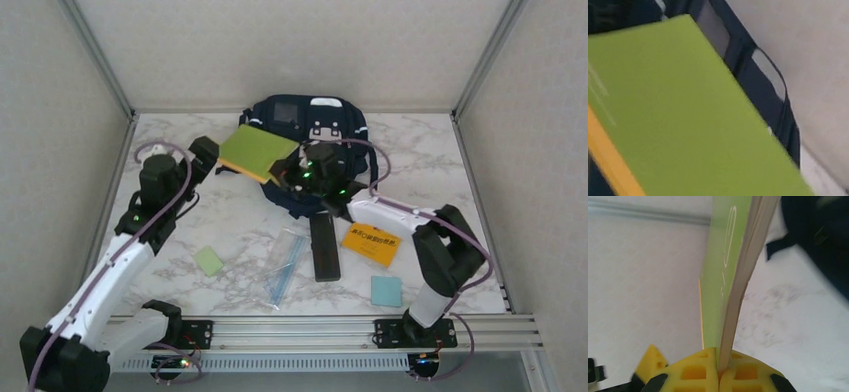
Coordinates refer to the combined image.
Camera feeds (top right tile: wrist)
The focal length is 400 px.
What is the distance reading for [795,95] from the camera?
0.72m

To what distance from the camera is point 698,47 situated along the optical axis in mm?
271

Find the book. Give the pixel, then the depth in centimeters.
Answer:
[699,169], 21.3 centimeters

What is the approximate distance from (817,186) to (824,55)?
0.27 metres

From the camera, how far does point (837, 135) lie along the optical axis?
785 millimetres

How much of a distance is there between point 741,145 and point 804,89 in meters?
0.48

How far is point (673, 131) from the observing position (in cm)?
21.4

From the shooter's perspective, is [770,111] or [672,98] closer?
[672,98]

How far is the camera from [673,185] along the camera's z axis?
19.6 cm

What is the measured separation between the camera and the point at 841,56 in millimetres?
629

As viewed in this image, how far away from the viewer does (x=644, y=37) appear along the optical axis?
9.34 inches

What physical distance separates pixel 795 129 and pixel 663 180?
49.5 centimetres

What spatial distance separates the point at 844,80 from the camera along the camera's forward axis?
0.67 metres

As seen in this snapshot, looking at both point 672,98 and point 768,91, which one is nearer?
point 672,98

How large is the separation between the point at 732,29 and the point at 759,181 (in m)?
0.36

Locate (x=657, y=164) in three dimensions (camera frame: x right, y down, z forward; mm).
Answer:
(-30, 32, 196)

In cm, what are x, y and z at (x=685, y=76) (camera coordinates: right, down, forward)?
(-2.1, -1.3, 24.4)
